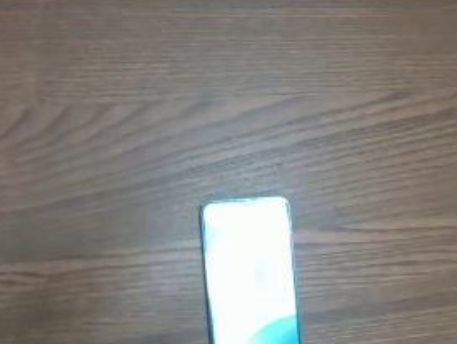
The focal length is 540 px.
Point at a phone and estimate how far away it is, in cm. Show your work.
Location: (246, 224)
Edge pixels: (208, 297), (296, 290)
Apparent size = sqrt((296 - 208)^2 + (297 - 290)^2) = 88 px
Real size: about 7.4 cm
Distance = focal length * real size / apparent size = 540 * 7.4 / 88 = 45.4 cm
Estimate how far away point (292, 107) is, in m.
0.482
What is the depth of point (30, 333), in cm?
41.8
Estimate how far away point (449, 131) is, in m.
0.517
